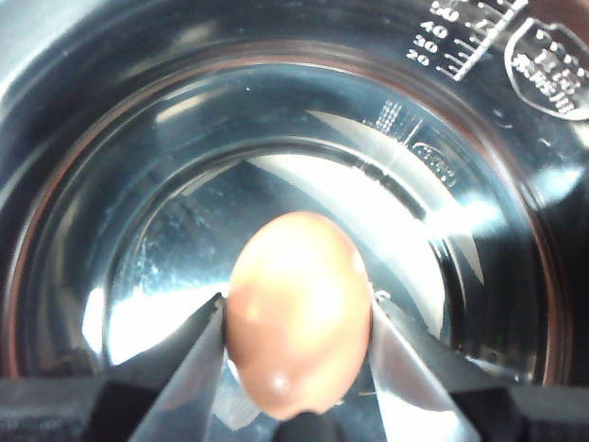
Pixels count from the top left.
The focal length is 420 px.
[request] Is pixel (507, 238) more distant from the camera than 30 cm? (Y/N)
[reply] N.
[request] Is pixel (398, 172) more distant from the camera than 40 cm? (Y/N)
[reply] N.
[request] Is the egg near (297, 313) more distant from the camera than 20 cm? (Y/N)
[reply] N.
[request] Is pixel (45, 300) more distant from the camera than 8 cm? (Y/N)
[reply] Y.
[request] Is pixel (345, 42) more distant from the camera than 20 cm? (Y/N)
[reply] N.
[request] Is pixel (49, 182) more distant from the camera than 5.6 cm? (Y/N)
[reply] Y.
